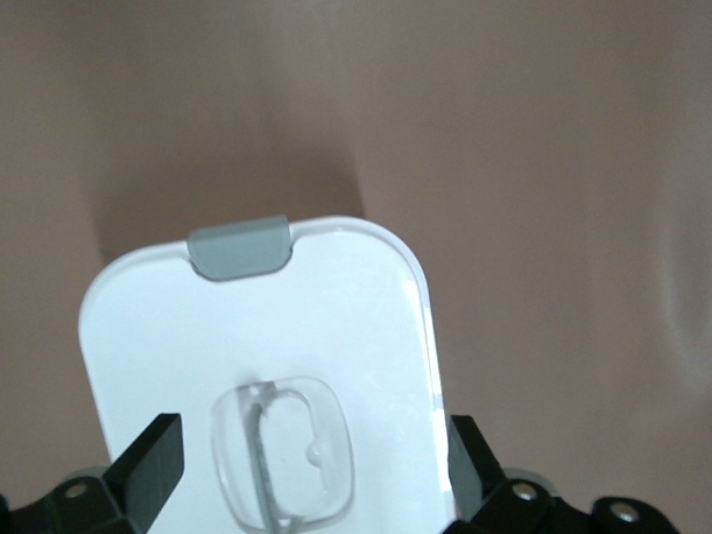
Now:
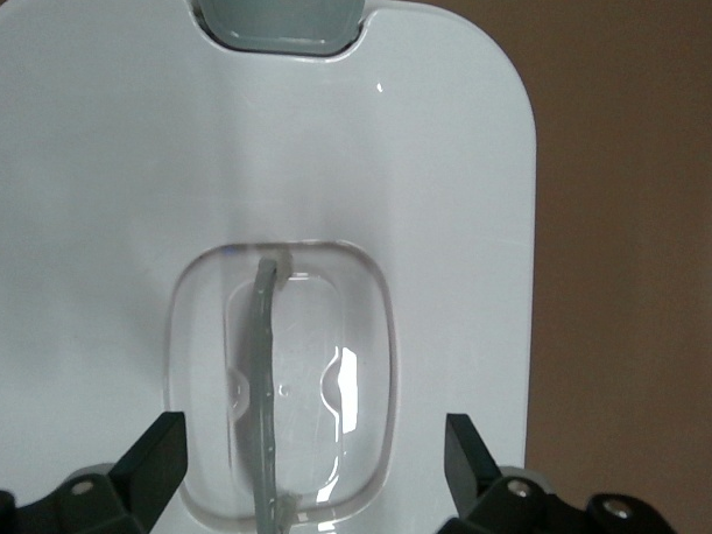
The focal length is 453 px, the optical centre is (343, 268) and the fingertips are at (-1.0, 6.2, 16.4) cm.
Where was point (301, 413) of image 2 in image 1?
[296, 472]
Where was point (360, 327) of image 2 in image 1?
[325, 418]
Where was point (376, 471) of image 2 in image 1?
[350, 496]
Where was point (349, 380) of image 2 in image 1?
[322, 449]
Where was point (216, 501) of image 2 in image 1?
[254, 521]
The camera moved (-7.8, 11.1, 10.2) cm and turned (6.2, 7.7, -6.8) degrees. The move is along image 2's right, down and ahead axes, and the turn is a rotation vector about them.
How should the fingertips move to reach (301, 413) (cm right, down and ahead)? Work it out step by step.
Match in image 1: (296, 472)
Lens distortion: small
With the camera's turn undone = (296, 472) rotated by (-6.2, -7.7, 6.8) degrees = (199, 529)
Parallax in y = 529 - 413 = 116 px
Pixels from centre = 529 - 268 = 261 px
Depth = (focal length * move down - pixels from centre * move ahead) / parallax = (453 * 11.1 - 261 * 10.2) / 116 = (5028.3 - 2662.2) / 116 = 2366.1 / 116 = 20.4 cm
Right of the camera = (x - centre x) * depth / focal length = (301 - 343) * 20.4 / 453 = -1.9 cm
Down from the camera = (y - centre y) * depth / focal length = (413 - 268) * 20.4 / 453 = 6.5 cm
From the fingertips = (right, down, depth) - fingertips = (-1.9, 6.5, 20.4) - (-1.0, 6.2, 16.4) = (-0.9, 0.3, 4.0) cm
Between the fingers? no
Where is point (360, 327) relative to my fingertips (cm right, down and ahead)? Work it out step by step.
Match in image 1: (325, 418)
Lens distortion: small
With the camera's turn undone = (325, 418) rotated by (-6.2, -7.7, 6.8) degrees = (239, 471)
Parallax in y = 471 - 327 = 144 px
Pixels from centre = 471 - 268 = 203 px
Depth = (focal length * move down - pixels from centre * move ahead) / parallax = (453 * 11.1 - 203 * 10.2) / 144 = (5028.3 - 2070.6) / 144 = 2957.7 / 144 = 20.5 cm
Right of the camera = (x - centre x) * depth / focal length = (360 - 343) * 20.5 / 453 = 0.8 cm
Down from the camera = (y - centre y) * depth / focal length = (327 - 268) * 20.5 / 453 = 2.7 cm
From the fingertips = (right, down, depth) - fingertips = (0.8, 2.7, 20.5) - (-1.0, 6.2, 16.4) = (1.8, -3.5, 4.1) cm
Between the fingers? no
